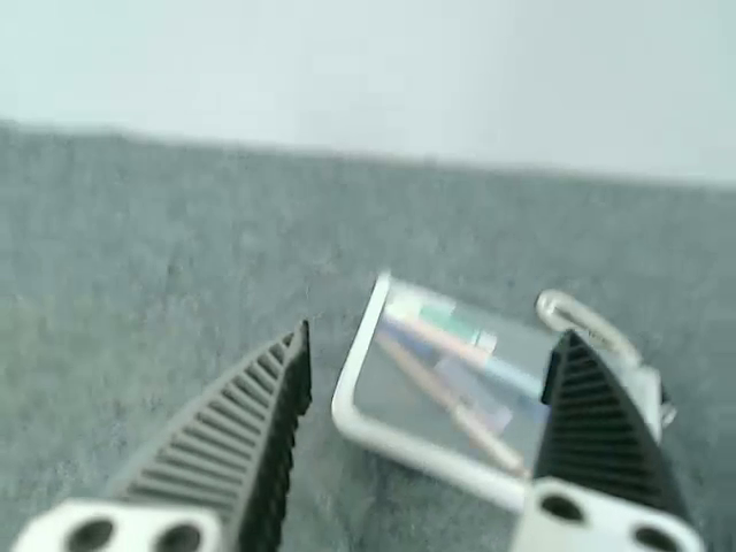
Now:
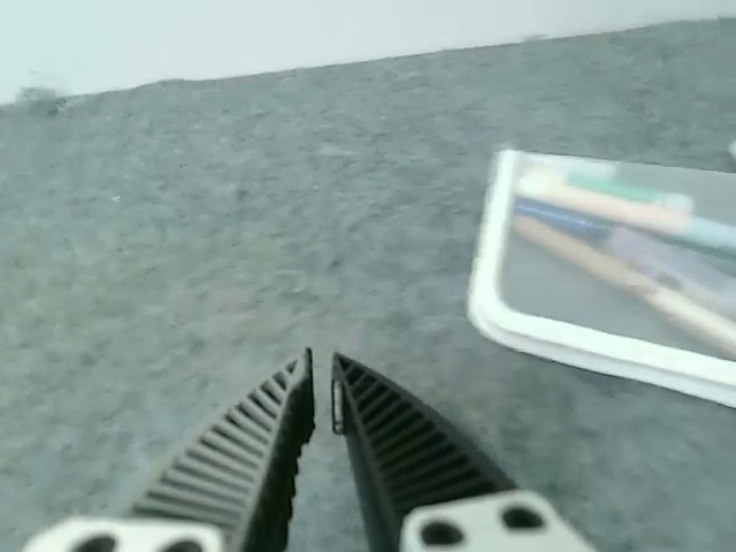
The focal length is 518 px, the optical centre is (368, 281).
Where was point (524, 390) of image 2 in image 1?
[357, 472]
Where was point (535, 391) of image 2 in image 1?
[364, 474]
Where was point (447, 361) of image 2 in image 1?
[308, 443]
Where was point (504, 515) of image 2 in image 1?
on the gripper
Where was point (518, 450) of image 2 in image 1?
[342, 517]
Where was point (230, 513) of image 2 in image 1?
on the gripper
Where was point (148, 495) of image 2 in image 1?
on the gripper
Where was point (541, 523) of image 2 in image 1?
on the gripper
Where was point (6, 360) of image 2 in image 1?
out of view
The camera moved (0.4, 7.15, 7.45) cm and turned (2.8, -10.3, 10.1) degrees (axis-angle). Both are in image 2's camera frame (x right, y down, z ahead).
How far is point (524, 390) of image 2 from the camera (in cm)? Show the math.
Match in image 1: (357, 472)
Lens distortion: small
Without the rotation = (357, 472) rotated by (-2.8, 10.3, -10.1) degrees = (489, 496)
Shift in y = 496 - 390 = 106 px
Pixels from centre = 496 - 281 = 215 px
Depth = (focal length * move down - pixels from centre * move ahead) / shift = (518 * 7.15 - 215 * 7.45) / 106 = (3703.7 - 1601.75) / 106 = 2101.95 / 106 = 19.8 cm
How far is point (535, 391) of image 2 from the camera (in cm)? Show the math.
Match in image 1: (364, 474)
Lens distortion: small
Without the rotation = (364, 474) rotated by (-2.8, 10.3, -10.1) degrees = (496, 497)
Shift in y = 497 - 391 = 106 px
Pixels from centre = 497 - 281 = 216 px
Depth = (focal length * move down - pixels from centre * move ahead) / shift = (518 * 7.15 - 216 * 7.45) / 106 = (3703.7 - 1609.2) / 106 = 2094.5 / 106 = 19.8 cm
